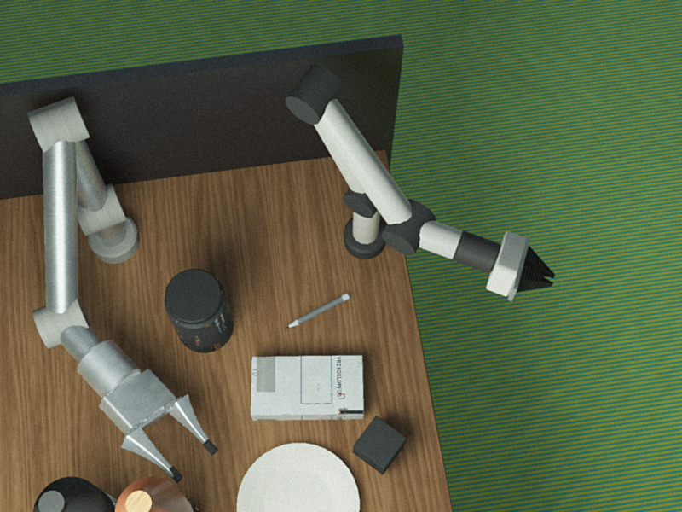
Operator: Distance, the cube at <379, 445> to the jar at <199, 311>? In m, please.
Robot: 0.33 m.
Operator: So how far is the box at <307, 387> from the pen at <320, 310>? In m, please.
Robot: 0.14 m.
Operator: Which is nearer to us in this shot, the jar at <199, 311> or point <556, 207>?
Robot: The jar at <199, 311>.
